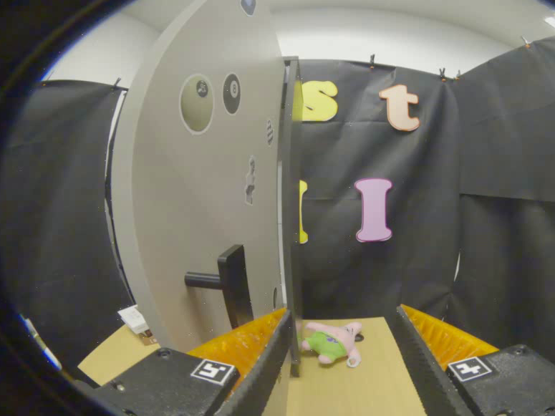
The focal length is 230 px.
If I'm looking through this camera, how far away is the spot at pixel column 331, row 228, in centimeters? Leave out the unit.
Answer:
91.3
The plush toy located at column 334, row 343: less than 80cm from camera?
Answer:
Yep
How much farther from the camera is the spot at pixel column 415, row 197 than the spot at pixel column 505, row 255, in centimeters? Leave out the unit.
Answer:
33.2
